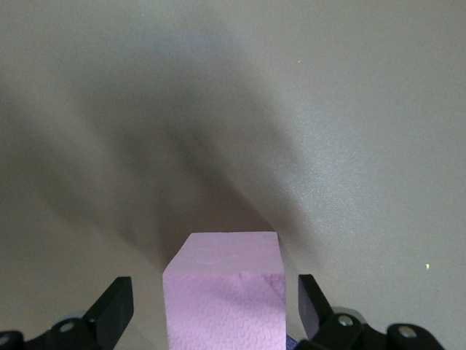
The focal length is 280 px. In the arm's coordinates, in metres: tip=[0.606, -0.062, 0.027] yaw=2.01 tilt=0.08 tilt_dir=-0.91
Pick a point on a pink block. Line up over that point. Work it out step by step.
Pink block: at (226, 295)
Spot straight below the gripper: (216, 278)
Error right in the image ≈ 0.010 m
Error up in the image ≈ 0.006 m (as if seen from straight overhead; perspective puts the point's pixel below the landing spot)
Image right, in the arm's axes = (cos(yaw), sin(yaw)) = (cos(2.01), sin(2.01)) = (-0.425, 0.905)
Image up, in the arm's axes = (-sin(yaw), cos(yaw)) = (-0.905, -0.425)
Move = error right × image right + error up × image up = 0.010 × (-0.425, 0.905) + 0.006 × (-0.905, -0.425) = (-0.010, 0.007) m
New position = tip + move = (0.606, -0.062) + (-0.010, 0.007) = (0.596, -0.055) m
Length of the move = √((-0.010)² + 0.007²) = 0.012 m
Lined up before the move (within 0.02 m)? 0.012 < 0.02, so yes
